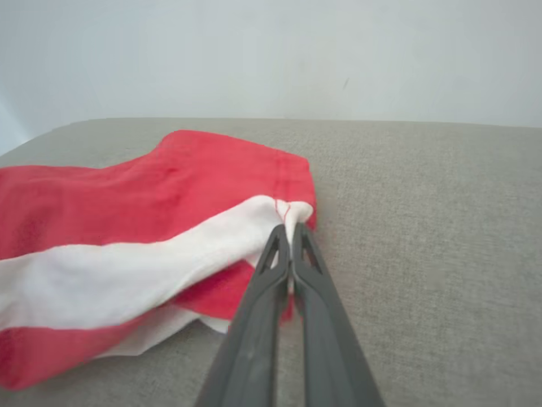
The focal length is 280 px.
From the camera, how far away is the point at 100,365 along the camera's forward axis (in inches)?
5.93

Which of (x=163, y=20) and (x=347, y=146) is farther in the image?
(x=163, y=20)

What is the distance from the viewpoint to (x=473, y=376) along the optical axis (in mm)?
106

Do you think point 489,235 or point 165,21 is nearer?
point 489,235

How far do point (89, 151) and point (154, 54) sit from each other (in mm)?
326

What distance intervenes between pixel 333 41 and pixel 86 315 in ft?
1.657

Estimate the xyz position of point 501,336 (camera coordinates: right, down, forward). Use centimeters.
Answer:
(11.0, 6.3, 11.5)

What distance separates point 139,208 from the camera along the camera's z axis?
0.530 feet

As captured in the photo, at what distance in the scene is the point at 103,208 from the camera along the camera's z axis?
159mm

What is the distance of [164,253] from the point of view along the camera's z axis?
0.465 feet

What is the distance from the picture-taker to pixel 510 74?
38.8 cm

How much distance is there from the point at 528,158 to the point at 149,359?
32.4 centimetres

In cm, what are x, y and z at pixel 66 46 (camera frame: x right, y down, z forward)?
(-48.1, -36.9, 71.0)

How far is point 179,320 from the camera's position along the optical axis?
13.8cm

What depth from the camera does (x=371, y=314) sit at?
0.137 m

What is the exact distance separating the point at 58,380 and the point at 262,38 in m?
0.545

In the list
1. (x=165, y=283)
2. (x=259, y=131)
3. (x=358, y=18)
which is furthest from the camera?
(x=358, y=18)

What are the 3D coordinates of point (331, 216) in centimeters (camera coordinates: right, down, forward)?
(4.5, 0.9, 20.1)

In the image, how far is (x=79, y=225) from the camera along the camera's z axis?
6.01 inches

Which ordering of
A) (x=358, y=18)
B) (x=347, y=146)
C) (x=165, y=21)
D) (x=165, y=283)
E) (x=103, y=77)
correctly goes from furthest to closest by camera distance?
(x=103, y=77) > (x=165, y=21) > (x=358, y=18) > (x=347, y=146) > (x=165, y=283)

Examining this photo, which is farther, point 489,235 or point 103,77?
point 103,77

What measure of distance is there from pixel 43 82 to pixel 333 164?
92.5 cm

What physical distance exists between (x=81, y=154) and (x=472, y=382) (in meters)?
0.475
